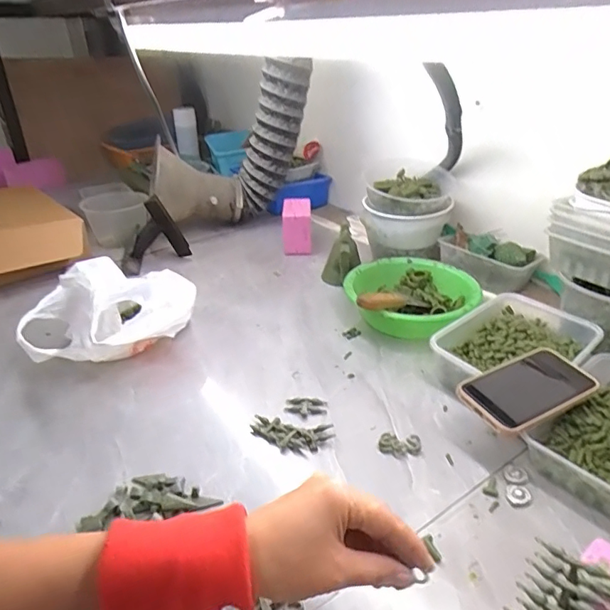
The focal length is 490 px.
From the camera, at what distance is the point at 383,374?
666 mm

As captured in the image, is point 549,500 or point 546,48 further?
point 546,48

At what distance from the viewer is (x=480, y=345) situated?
2.174ft

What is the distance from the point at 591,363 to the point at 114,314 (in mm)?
643

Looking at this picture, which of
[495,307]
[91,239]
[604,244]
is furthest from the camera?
[91,239]

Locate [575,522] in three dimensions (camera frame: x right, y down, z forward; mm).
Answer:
(256, 206, 467)

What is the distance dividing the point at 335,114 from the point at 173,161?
395mm

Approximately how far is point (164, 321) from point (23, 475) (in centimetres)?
24.2

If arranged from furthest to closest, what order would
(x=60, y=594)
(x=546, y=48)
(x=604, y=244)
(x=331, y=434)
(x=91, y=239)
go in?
(x=91, y=239) > (x=546, y=48) > (x=604, y=244) > (x=331, y=434) > (x=60, y=594)

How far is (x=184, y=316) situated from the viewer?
68.6cm

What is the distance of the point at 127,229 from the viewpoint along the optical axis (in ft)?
3.602

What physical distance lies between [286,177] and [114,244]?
1.347 feet

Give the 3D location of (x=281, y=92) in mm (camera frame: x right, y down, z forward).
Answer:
(-46, -425, 986)

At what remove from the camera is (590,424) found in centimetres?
53.3

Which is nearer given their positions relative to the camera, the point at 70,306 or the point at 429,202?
the point at 70,306

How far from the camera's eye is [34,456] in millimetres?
553

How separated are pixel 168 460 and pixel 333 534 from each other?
275 millimetres

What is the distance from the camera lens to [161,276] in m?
0.728

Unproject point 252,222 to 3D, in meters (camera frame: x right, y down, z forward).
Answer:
(-0.124, -0.193, 1.158)

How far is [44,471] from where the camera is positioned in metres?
0.532

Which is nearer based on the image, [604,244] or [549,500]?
[549,500]

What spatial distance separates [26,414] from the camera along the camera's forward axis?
629 millimetres

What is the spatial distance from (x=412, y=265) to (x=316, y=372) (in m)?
0.285
